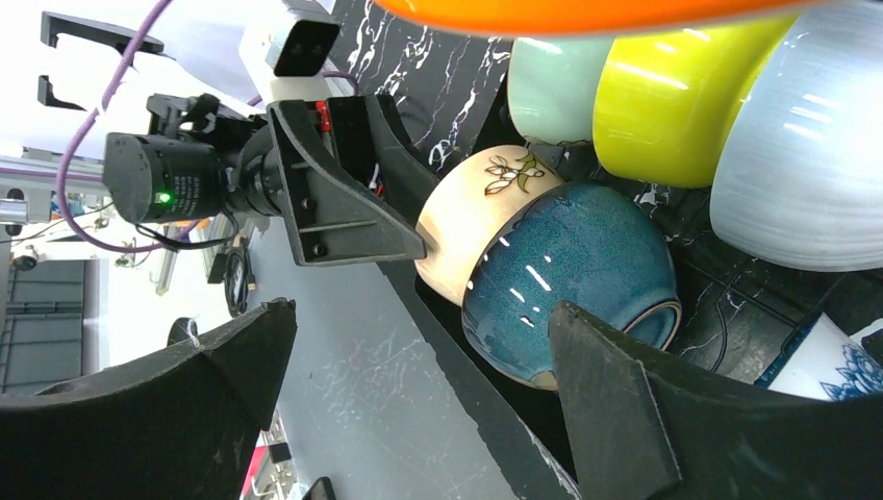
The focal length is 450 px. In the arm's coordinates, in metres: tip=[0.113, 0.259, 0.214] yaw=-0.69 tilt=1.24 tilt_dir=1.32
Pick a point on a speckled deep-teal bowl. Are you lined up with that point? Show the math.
Speckled deep-teal bowl: at (578, 250)
Spot straight below the gripper: (677, 314)
Gap right in the image: about 0.004 m
Gap up in the image: about 0.028 m
Image right, in the arm's axes = (cos(yaw), sin(yaw)) = (cos(-0.69), sin(-0.69)) = (0.771, -0.637)
Image up, in the arm's axes = (-sin(yaw), cos(yaw)) = (0.637, 0.771)
Move = gap right * image right + gap up * image up = 0.004 * (0.771, -0.637) + 0.028 * (0.637, 0.771) = (0.021, 0.019) m
New position = tip + move = (0.113, 0.259) + (0.021, 0.019) = (0.134, 0.278) m
Length of the move = sqrt(0.021^2 + 0.019^2) = 0.028 m
Lined up (within 0.02 m)? 0.028 >= 0.02, so no
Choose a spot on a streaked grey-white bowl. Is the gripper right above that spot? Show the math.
Streaked grey-white bowl: at (799, 177)
Spot straight below the gripper: (677, 314)
Gap right in the image: about 0.089 m
Gap up in the image: about 0.040 m
Image right, in the arm's axes = (cos(yaw), sin(yaw)) = (cos(-0.69), sin(-0.69)) = (0.771, -0.637)
Image up, in the arm's axes = (-sin(yaw), cos(yaw)) = (0.637, 0.771)
Move = gap right * image right + gap up * image up = 0.089 * (0.771, -0.637) + 0.040 * (0.637, 0.771) = (0.094, -0.026) m
New position = tip + move = (0.113, 0.259) + (0.094, -0.026) = (0.207, 0.233) m
Length of the move = sqrt(0.094^2 + (-0.026)^2) = 0.098 m
Lined up (within 0.02 m)? 0.098 >= 0.02, so no
